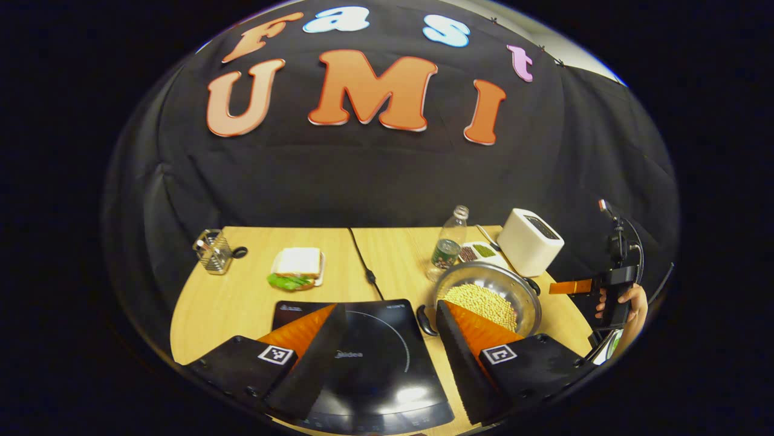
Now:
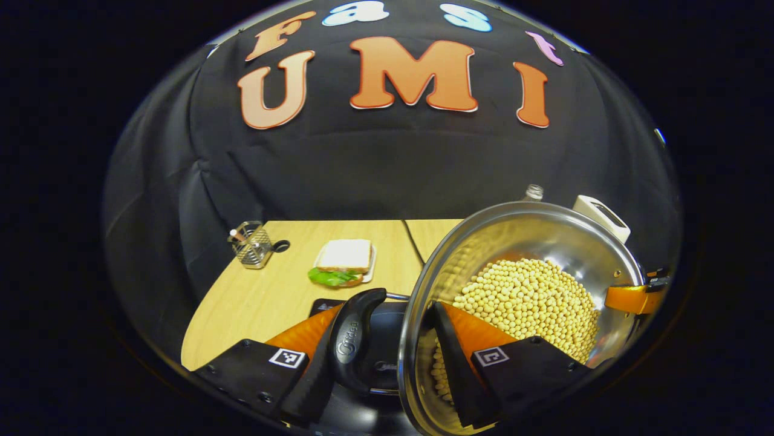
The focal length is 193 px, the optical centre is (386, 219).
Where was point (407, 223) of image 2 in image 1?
[353, 231]
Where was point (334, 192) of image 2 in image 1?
[285, 200]
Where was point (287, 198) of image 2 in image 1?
[241, 205]
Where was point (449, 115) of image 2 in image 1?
[398, 133]
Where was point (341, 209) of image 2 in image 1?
[291, 217]
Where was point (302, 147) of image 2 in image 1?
[259, 156]
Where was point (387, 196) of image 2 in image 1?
[335, 205]
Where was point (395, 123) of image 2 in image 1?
[346, 139]
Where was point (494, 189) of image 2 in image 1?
[434, 200]
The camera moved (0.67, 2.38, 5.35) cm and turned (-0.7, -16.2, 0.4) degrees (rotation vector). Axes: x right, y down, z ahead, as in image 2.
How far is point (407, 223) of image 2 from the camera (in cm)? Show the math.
Same point in image 1: (353, 231)
Lens distortion: small
Without the rotation = (353, 231) rotated by (0.7, 16.2, -0.4) degrees = (408, 229)
Disparity in y = 229 - 223 = 6 px, too small to triangulate
Depth ≈ 63.0 cm
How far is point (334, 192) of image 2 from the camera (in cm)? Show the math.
Same point in image 1: (285, 200)
Lens distortion: too large to triangulate
Depth ≈ 61.2 cm
